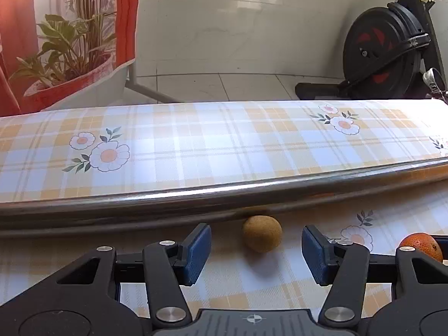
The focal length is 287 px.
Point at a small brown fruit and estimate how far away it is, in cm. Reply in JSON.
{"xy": [262, 233], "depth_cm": 18.5}
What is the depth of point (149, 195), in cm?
18.1
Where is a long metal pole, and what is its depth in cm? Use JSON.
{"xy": [222, 199], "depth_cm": 19.5}
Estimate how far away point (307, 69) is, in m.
1.45
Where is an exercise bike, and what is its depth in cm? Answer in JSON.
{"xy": [386, 53], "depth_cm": 100.5}
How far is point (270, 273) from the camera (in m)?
0.19
